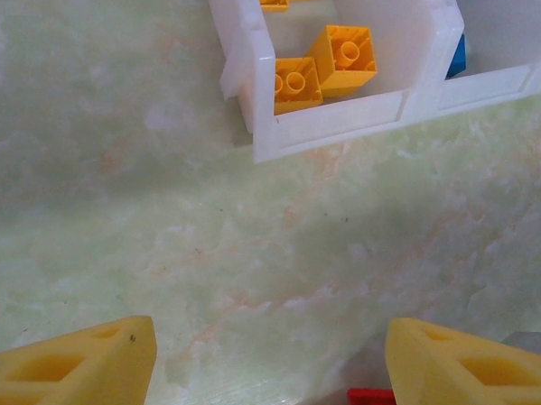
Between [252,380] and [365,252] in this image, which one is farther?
[365,252]

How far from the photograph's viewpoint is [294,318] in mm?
236

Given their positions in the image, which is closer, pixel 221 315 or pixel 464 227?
pixel 221 315

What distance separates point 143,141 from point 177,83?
4.6 centimetres

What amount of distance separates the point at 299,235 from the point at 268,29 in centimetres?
15.1

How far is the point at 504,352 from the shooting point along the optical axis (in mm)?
71

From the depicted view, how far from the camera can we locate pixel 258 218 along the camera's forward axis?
23.8 cm

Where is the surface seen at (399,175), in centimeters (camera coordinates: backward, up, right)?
(-27.6, 2.1, 10.0)

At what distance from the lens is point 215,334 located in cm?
22.0

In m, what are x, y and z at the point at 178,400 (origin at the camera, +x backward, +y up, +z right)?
(-0.209, -0.117, -0.055)

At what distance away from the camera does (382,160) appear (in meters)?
0.273

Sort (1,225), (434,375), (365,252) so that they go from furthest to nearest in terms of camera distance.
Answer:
(365,252), (1,225), (434,375)

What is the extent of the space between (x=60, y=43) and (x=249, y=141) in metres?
0.132

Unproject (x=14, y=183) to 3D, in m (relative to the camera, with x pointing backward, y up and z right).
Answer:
(-0.199, 0.011, -0.146)

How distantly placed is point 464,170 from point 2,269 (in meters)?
0.332

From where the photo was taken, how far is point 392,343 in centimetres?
9.1

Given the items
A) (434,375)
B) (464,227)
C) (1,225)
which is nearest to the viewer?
(434,375)

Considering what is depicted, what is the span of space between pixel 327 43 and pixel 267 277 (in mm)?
154

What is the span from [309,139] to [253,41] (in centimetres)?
7.1

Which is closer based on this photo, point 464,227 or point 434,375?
point 434,375

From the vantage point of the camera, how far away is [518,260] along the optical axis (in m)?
0.299

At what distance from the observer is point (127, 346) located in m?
0.078

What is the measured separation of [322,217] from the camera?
0.826ft
